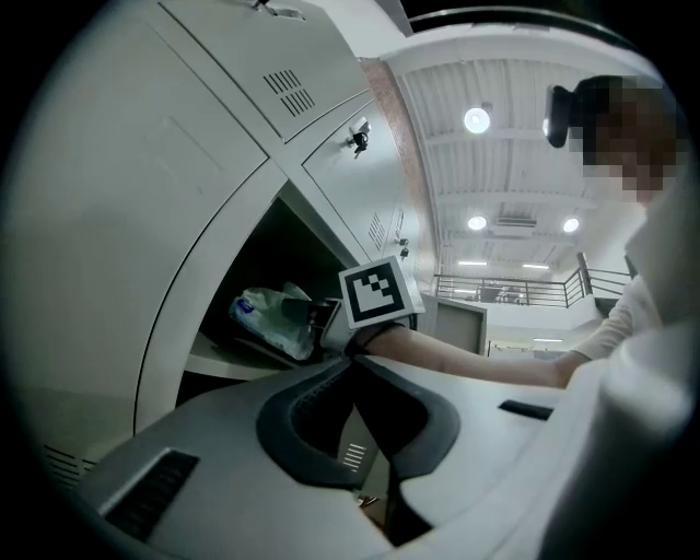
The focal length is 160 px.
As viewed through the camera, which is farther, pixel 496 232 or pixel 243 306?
pixel 496 232

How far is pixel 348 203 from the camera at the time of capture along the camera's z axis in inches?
10.13

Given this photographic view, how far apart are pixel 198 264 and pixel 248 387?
0.330 ft

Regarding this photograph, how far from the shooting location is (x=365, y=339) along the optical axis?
16.7cm

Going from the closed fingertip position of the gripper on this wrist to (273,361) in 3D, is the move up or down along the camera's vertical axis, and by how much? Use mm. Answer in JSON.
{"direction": "down", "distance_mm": 92}

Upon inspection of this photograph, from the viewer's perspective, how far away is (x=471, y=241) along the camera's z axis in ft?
15.32

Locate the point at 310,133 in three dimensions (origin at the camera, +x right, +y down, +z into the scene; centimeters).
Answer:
(-5.5, -19.3, 17.3)

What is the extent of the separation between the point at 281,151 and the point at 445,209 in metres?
5.27

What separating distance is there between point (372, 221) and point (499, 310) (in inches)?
203.64

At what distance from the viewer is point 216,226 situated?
10.7cm

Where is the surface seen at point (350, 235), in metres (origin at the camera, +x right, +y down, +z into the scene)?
(-0.002, -0.074, 0.270)

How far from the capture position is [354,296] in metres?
0.16

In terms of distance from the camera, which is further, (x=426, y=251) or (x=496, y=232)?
(x=496, y=232)

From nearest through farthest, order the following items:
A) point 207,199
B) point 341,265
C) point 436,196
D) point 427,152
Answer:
point 207,199 → point 341,265 → point 427,152 → point 436,196

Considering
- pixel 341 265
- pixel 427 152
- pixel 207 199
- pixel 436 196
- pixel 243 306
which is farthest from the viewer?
pixel 436 196

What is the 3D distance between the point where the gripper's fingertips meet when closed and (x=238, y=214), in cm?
15.4

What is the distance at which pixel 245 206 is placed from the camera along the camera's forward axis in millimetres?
126

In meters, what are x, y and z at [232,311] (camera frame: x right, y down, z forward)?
(-0.187, 0.049, 0.224)

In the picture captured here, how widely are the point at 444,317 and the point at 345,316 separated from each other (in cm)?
25.3

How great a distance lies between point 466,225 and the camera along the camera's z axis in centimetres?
436.2

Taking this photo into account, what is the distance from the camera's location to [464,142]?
2559mm

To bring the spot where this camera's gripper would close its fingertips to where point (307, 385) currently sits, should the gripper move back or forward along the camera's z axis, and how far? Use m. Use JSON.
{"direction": "back", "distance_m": 0.043}

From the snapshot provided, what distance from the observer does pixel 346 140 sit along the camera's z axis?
237 millimetres

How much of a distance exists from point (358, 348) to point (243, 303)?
0.614ft

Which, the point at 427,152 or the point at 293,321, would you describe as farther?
the point at 427,152

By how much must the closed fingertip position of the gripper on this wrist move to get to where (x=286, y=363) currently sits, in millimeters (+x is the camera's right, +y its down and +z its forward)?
(-130, 102, 165)

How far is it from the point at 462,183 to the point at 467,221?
127.0 cm
